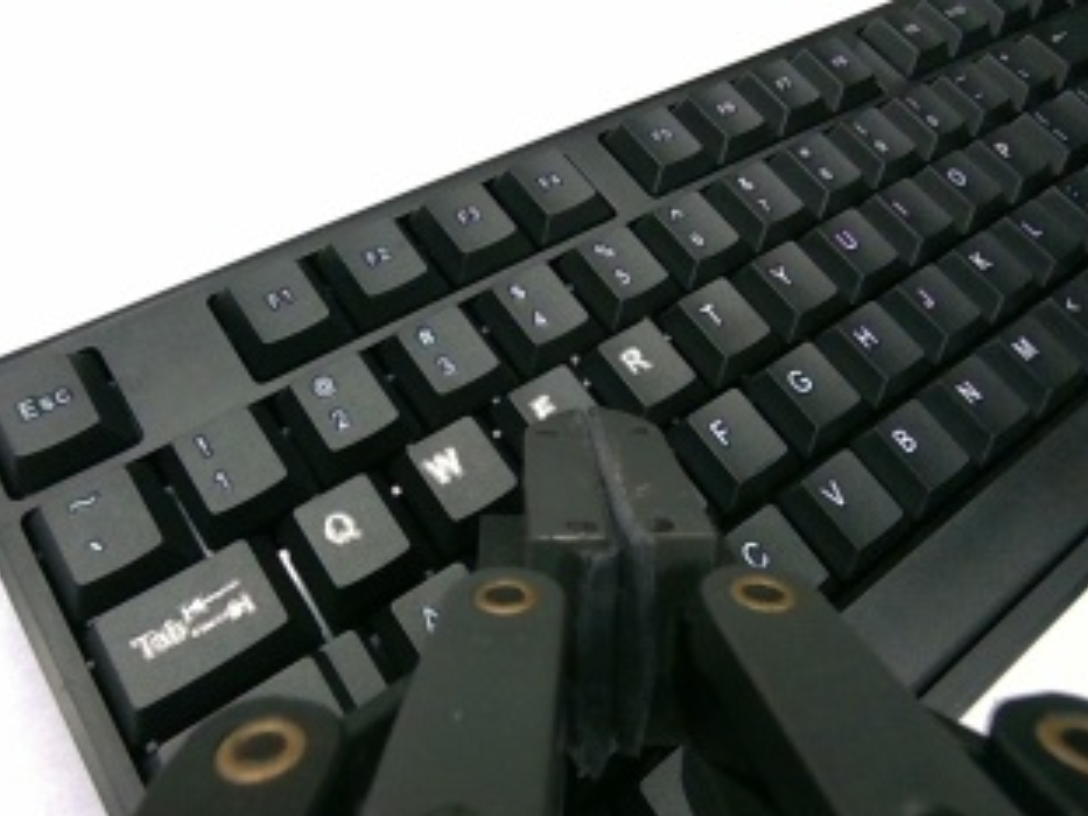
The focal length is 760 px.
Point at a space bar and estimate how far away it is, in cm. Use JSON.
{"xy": [963, 572], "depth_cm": 12.4}
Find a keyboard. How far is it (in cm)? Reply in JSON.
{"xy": [995, 162], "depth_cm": 17.2}
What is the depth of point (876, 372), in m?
0.138
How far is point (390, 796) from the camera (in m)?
0.048
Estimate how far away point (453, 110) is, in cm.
18.6
